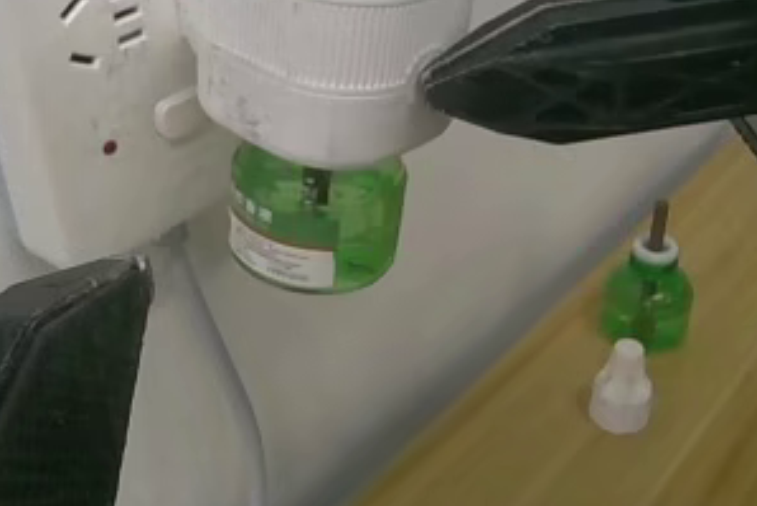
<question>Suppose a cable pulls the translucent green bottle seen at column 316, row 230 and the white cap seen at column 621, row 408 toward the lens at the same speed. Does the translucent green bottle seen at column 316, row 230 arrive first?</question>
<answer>yes</answer>
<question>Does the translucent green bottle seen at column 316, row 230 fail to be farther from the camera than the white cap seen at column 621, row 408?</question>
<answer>yes</answer>
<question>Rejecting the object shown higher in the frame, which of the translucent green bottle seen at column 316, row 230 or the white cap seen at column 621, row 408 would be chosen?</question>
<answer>the white cap</answer>
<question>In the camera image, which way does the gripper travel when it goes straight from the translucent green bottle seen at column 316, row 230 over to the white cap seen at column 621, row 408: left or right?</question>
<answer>right</answer>
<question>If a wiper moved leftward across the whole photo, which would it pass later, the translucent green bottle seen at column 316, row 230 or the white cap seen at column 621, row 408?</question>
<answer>the translucent green bottle</answer>
